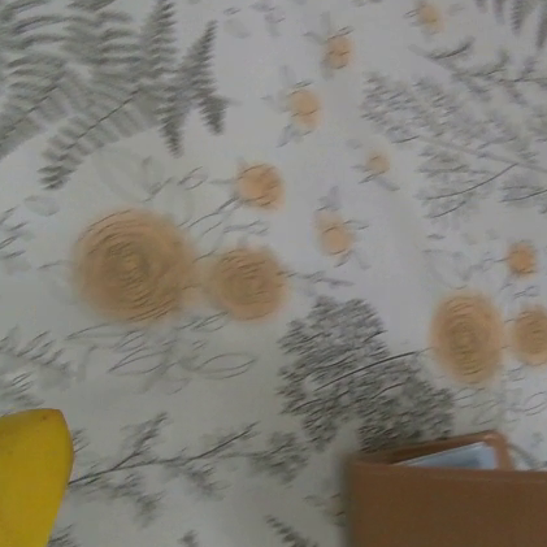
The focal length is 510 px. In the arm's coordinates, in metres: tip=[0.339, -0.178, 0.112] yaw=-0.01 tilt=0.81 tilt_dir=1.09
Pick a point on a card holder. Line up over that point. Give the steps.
Card holder: pixel (463, 509)
Where the gripper would land: (201, 403)
Error right in the picture ≈ 0.076 m
Error up in the picture ≈ -0.033 m
Picture right, in the arm's axes = (cos(yaw), sin(yaw)) = (cos(-0.01), sin(-0.01)) = (1.000, -0.010)
Picture up, in the arm's axes = (-sin(yaw), cos(yaw)) = (0.010, 1.000)
Move = error right × picture right + error up × picture up = 0.076 × (1.000, -0.010) + (-0.033) × (0.010, 1.000) = (0.076, -0.034) m
Target = tip + move = (0.339, -0.178) + (0.076, -0.034) = (0.415, -0.212) m
Distance to move = √(0.076² + (-0.034)²) = 0.083 m
Lined up before moving (within 0.02 m)? 0.083 ≥ 0.02, so no
